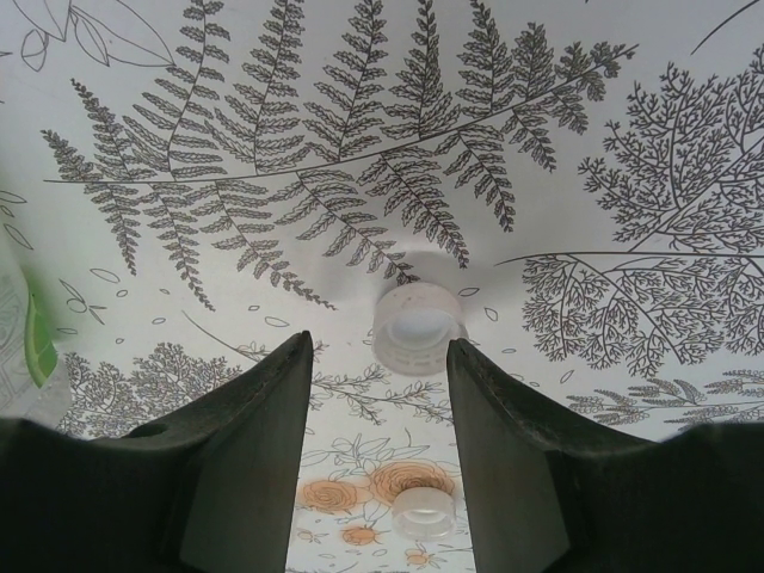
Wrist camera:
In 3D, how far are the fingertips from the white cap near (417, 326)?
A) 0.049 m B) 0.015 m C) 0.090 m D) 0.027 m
B

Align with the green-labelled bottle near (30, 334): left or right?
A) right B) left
B

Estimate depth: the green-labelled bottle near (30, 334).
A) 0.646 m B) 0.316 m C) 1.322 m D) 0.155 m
D

